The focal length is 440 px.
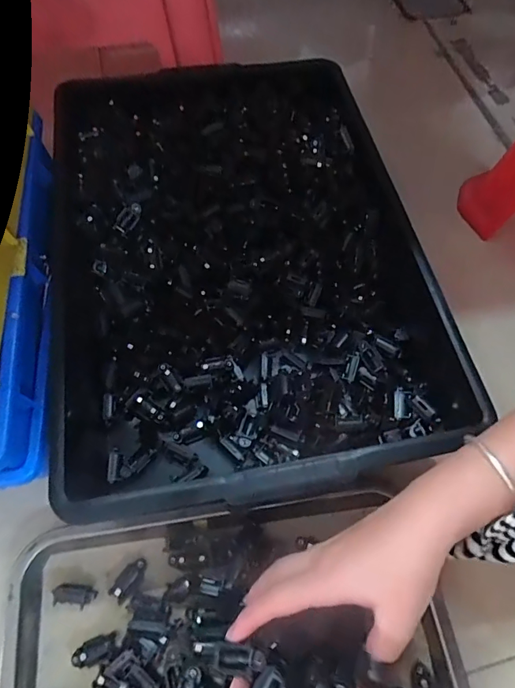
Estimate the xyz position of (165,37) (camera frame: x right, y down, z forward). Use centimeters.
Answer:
(-11.1, -36.7, 52.7)

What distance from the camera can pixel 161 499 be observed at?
31.4 cm

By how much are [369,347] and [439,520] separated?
200 millimetres

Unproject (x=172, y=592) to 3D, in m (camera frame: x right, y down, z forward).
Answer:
(-0.071, 0.207, 0.366)

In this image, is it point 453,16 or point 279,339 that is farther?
point 453,16

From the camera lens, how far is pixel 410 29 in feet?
2.418

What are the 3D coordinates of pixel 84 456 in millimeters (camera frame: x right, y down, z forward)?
(-157, 102, 397)

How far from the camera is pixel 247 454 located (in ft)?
1.353

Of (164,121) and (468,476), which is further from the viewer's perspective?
(164,121)

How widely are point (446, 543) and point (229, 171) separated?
40.3 centimetres

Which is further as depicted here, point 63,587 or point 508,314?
point 508,314

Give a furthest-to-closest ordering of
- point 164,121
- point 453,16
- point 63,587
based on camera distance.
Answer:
point 453,16, point 164,121, point 63,587

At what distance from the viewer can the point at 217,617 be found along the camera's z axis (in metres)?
0.356

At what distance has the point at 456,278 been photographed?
57.0cm

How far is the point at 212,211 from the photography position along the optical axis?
48.3 centimetres

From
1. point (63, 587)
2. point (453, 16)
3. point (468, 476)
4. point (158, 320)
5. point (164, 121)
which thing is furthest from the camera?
point (453, 16)

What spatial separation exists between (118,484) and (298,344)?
222 mm

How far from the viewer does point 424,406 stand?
1.299ft

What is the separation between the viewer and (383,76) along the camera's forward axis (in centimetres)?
83.8

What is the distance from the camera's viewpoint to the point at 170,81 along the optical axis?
1.707 feet

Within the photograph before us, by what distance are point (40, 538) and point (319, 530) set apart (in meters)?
0.239

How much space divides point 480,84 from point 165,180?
0.544 m

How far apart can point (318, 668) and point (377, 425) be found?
0.188 metres
